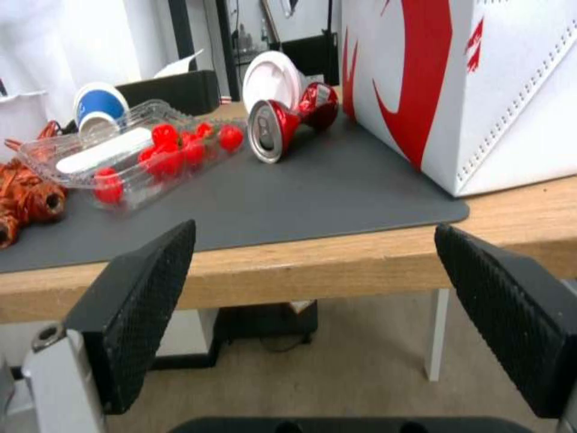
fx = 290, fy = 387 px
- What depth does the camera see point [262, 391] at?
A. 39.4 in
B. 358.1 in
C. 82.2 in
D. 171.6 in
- A
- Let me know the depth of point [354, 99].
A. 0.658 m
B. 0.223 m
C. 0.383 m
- C
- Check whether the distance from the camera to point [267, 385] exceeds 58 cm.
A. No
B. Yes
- B
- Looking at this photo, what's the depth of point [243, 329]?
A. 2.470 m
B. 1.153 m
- B
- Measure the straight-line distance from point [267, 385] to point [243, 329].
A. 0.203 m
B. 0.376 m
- A
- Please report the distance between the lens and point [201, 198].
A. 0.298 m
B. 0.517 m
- A
